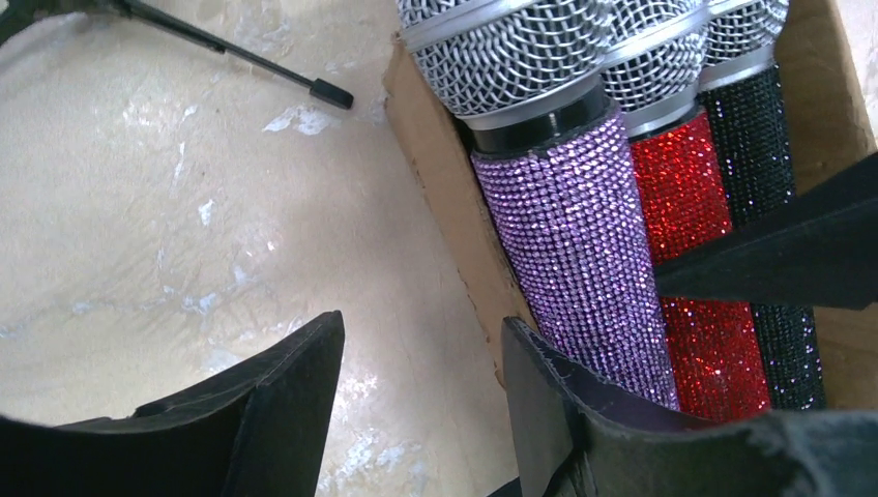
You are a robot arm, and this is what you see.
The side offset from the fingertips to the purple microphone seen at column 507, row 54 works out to 0.021 m right.
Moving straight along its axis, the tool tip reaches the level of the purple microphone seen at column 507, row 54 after 0.017 m.
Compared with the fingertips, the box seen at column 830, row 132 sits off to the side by 0.156 m right.
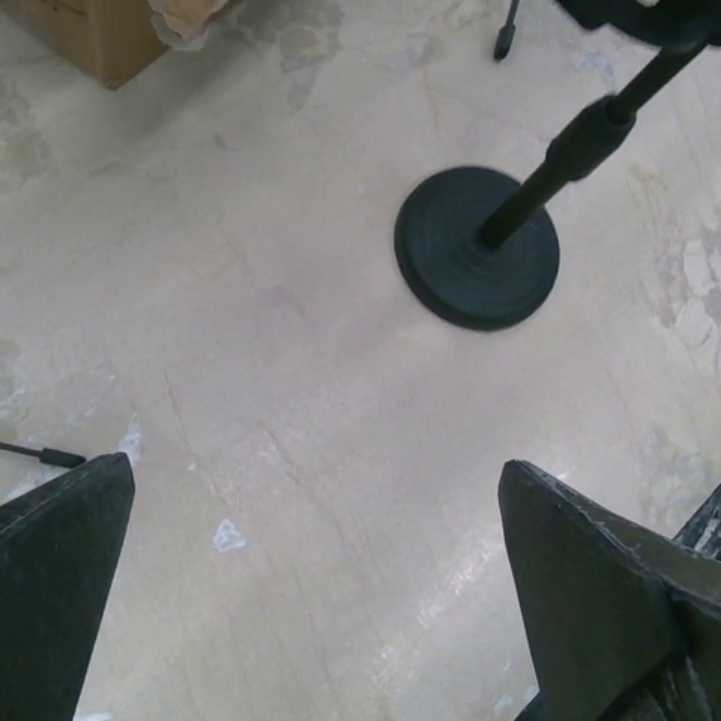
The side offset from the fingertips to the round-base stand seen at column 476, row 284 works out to 0.088 m right.
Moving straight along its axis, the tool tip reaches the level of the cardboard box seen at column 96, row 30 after 0.277 m.
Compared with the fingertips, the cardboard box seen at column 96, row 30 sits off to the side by 0.125 m left.
